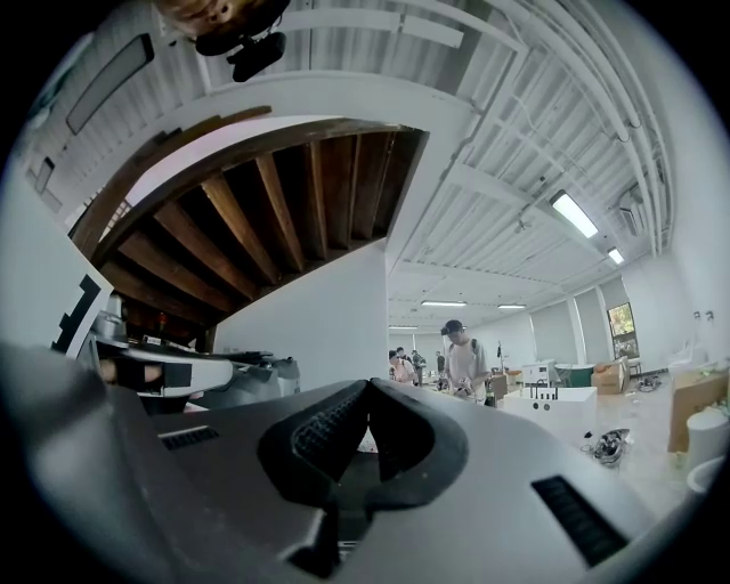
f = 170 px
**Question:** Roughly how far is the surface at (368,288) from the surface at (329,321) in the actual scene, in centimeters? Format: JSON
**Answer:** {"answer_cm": 58.9}

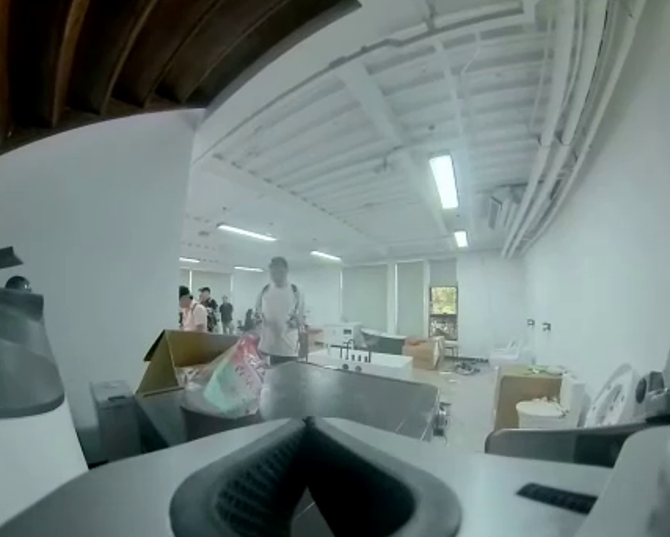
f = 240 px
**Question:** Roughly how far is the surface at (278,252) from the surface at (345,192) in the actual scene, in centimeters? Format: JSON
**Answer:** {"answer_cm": 199.1}

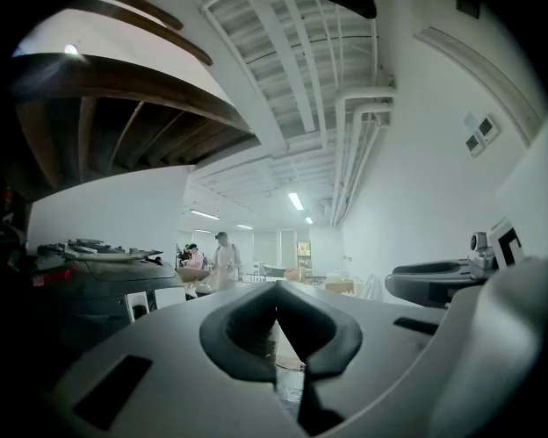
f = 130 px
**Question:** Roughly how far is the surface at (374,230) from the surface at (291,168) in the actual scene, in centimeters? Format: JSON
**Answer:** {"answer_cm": 186.1}

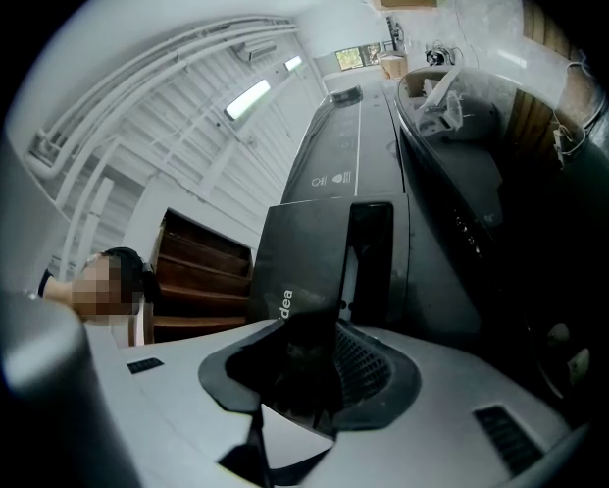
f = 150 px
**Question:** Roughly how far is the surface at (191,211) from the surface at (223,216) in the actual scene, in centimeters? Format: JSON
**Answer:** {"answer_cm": 39.5}

